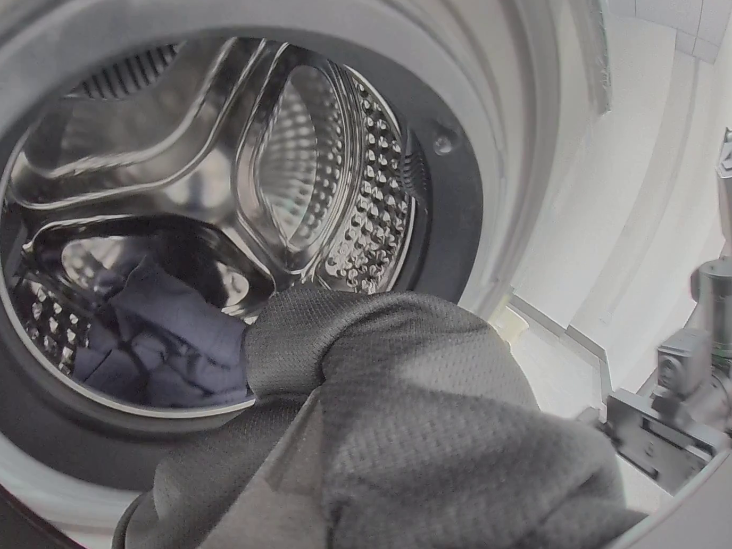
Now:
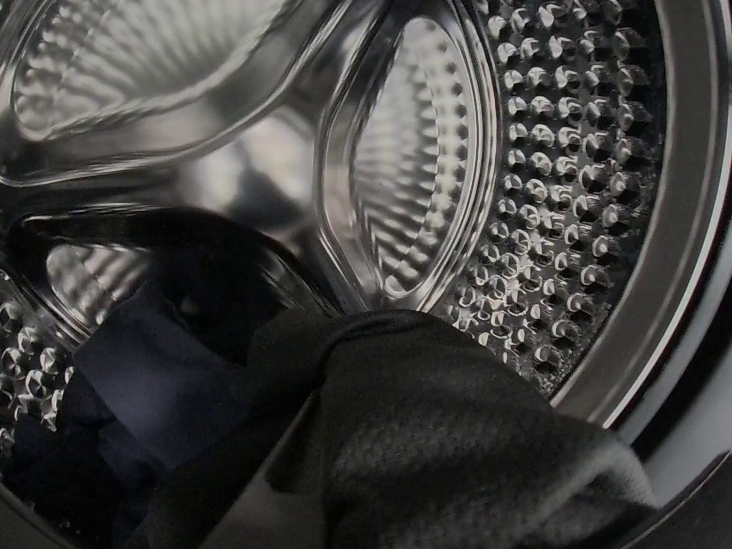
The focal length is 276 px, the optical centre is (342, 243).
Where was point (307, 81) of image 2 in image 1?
[226, 131]
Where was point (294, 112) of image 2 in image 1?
[222, 146]
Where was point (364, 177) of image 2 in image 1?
[266, 177]
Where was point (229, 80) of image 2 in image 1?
[181, 135]
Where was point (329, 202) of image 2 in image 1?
[243, 197]
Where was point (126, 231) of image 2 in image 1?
[125, 223]
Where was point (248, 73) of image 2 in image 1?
[191, 130]
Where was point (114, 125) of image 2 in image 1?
[114, 163]
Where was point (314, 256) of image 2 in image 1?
[237, 230]
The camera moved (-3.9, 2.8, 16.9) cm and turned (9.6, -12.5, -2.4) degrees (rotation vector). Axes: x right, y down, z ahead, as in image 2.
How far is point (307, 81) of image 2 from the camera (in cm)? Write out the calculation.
Same point in image 1: (226, 131)
Lens distortion: too large to triangulate
Depth ≈ 17.1 cm
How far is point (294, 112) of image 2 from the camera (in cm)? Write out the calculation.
Same point in image 1: (222, 146)
Lens distortion: too large to triangulate
Depth ≈ 17.4 cm
